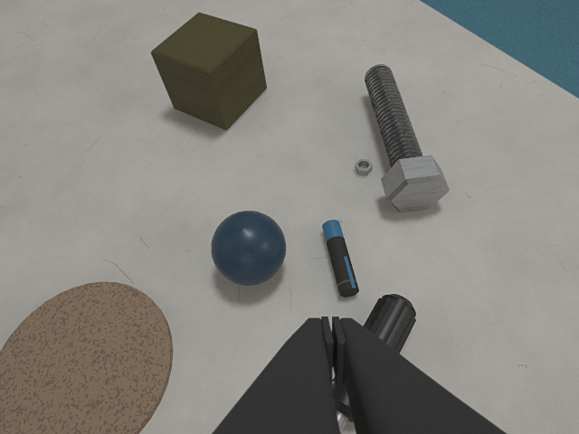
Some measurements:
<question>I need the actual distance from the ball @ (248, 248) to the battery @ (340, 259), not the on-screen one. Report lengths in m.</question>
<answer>0.053 meters</answer>
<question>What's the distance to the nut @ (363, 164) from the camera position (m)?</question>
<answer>0.270 meters</answer>
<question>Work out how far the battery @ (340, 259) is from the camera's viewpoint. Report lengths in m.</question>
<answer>0.223 meters</answer>
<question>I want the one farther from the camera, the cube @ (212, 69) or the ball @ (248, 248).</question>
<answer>the cube</answer>
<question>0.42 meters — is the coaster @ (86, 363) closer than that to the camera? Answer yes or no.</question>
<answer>yes</answer>
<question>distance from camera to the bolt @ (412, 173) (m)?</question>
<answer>0.225 meters</answer>
